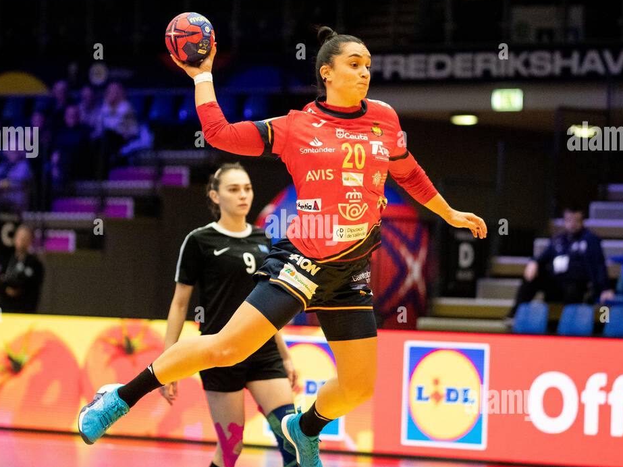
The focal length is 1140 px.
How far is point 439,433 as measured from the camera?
9.69 meters

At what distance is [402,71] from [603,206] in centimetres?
321

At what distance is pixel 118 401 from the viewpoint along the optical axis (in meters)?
5.15

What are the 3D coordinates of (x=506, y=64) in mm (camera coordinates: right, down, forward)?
(2499, -2166, 14684)

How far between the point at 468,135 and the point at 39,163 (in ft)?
21.3

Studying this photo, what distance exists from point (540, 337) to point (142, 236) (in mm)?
7727

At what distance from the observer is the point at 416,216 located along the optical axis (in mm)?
15412

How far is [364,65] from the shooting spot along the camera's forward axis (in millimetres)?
5079

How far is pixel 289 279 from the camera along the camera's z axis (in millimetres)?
4992

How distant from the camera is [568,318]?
11.6 m

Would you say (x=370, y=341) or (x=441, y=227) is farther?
(x=441, y=227)

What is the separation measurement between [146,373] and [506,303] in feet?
29.9

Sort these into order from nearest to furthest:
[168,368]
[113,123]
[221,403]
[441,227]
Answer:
[168,368]
[221,403]
[441,227]
[113,123]

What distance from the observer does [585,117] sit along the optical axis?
14230 mm

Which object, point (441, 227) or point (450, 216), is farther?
point (441, 227)

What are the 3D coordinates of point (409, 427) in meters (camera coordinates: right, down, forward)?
(0.84, 1.67, 9.79)

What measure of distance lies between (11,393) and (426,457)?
4.05m

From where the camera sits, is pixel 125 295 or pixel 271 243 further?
pixel 125 295

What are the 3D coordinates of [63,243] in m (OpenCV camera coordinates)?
(-3.42, 0.14, 15.73)

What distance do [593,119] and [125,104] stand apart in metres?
6.41

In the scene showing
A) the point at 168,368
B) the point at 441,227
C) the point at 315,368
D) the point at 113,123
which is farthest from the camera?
the point at 113,123

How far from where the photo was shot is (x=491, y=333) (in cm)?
972

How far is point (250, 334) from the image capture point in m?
4.94
